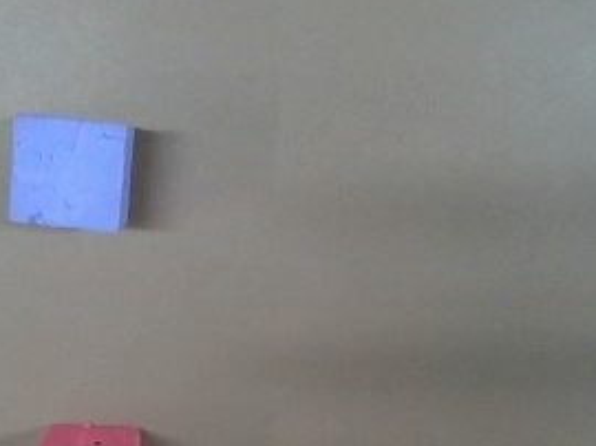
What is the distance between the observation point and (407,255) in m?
0.553

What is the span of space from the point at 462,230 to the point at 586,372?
127mm

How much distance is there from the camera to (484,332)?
564 mm

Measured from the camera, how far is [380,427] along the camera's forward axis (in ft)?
1.848

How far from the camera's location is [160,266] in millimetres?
537

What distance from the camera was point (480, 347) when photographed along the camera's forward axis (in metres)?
0.565

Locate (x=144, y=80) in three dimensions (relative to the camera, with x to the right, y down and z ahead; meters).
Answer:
(-0.093, -0.084, 0.525)

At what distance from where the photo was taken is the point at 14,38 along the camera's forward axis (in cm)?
51.4

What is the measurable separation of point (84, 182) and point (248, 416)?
7.54 inches

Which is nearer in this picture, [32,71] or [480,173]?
[32,71]

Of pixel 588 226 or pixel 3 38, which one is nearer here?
pixel 3 38

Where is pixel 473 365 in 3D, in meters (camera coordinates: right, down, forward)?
(0.113, 0.094, 0.565)

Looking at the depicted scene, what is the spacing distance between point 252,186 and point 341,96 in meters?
0.075

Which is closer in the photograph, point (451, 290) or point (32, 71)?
point (32, 71)

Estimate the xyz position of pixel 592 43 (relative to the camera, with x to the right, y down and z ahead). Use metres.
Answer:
(0.173, -0.104, 0.552)

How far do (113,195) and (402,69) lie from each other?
0.192 meters

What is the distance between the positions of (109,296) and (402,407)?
0.673 feet

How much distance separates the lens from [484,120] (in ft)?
1.803

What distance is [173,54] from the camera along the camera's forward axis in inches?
20.67

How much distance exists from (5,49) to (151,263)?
0.507 feet

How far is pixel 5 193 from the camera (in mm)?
522
